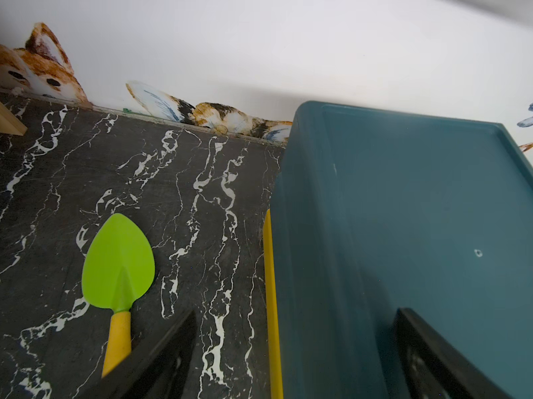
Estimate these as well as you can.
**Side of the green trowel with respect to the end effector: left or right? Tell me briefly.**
The green trowel lies to the gripper's left.

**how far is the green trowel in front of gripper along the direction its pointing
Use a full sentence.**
The remaining forward travel before the fingers are even with the green trowel is 12.6 cm.

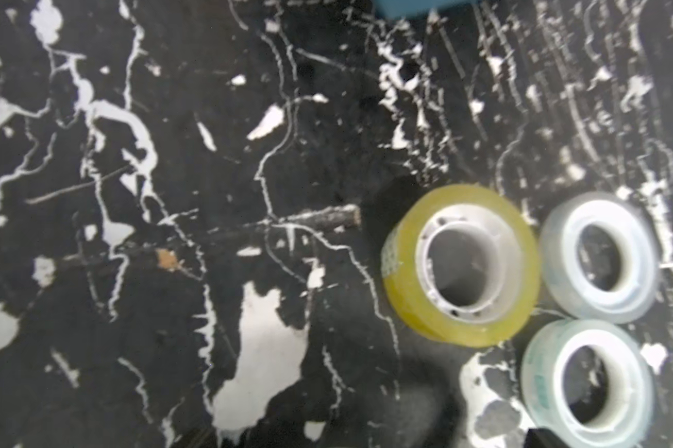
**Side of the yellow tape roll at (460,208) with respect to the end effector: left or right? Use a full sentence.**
The yellow tape roll at (460,208) lies to the gripper's right.

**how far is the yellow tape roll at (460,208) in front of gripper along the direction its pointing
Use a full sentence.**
The remaining forward travel before the fingers are even with the yellow tape roll at (460,208) is 4.2 cm.

